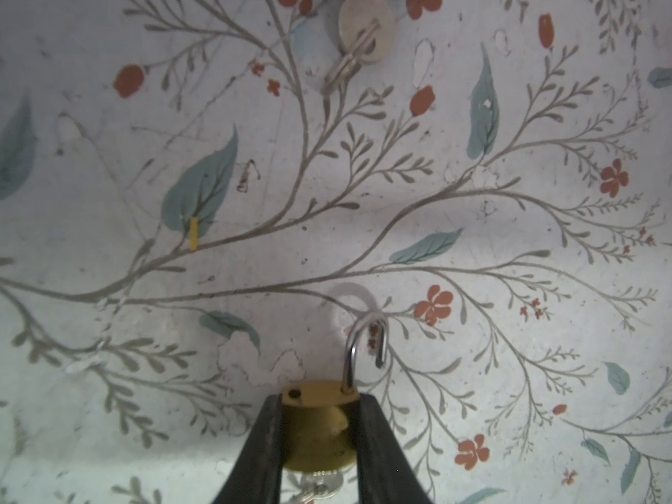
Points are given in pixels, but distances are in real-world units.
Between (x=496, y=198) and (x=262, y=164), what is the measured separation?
8.5cm

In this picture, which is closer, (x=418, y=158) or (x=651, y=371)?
(x=418, y=158)

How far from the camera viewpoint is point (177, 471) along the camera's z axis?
0.10 meters

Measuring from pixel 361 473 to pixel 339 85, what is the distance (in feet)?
0.32

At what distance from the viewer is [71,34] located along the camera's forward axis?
0.06 metres

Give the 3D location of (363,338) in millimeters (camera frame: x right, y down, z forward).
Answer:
(9, 30, 104)

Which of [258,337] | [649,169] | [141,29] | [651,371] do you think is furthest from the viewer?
[651,371]

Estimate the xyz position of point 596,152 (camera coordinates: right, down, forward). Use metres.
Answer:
(0.101, -0.036, 0.116)

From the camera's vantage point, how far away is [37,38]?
0.206 feet

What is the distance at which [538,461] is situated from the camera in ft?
0.48

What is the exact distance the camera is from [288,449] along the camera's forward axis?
82 mm

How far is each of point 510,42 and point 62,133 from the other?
0.14 meters

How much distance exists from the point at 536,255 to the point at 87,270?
15.6 cm

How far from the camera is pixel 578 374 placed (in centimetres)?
14.0

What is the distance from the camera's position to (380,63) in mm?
86

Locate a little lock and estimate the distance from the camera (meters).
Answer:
(316, 436), 0.081 meters

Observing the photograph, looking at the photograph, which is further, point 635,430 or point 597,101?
point 635,430

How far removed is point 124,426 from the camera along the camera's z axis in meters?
0.09
